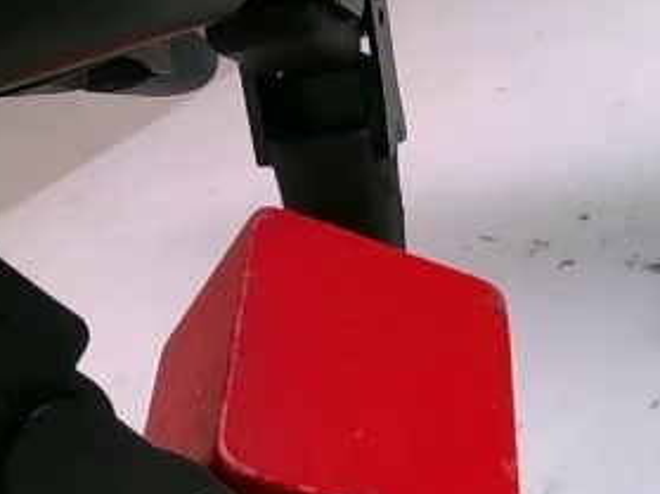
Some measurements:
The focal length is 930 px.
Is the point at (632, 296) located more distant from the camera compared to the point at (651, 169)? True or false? False
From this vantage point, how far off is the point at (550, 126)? I'd estimate 37.1 cm.
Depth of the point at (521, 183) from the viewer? Roughly 33.7 cm.
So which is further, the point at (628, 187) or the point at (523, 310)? The more distant is the point at (628, 187).
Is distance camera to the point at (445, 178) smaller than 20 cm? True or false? False
